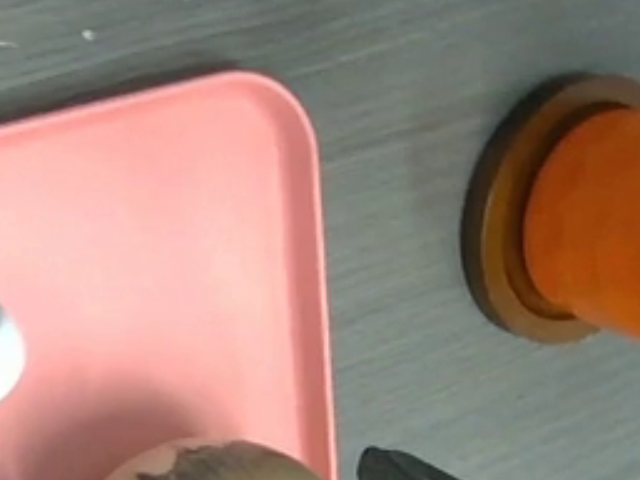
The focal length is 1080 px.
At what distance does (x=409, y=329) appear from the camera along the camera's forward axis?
0.44m

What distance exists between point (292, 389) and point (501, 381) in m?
0.11

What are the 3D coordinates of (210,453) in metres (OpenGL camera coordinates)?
(-0.034, -0.066, -0.333)

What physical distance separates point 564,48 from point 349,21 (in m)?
0.10

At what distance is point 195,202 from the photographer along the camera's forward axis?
1.192 ft

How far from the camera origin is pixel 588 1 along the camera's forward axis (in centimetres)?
45.8

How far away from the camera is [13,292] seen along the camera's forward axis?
329mm

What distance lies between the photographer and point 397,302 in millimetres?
434

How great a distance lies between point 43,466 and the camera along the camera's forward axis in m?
0.35

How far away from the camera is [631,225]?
40.7 centimetres

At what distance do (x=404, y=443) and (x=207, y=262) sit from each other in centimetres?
13.4

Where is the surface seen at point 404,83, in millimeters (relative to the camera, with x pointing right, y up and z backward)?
(27, 56, -411)

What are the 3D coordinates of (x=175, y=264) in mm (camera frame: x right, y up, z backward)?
(-49, -8, -364)

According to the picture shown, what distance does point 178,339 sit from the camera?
0.37 metres

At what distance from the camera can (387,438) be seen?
447 millimetres

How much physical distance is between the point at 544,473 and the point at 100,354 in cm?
24.3
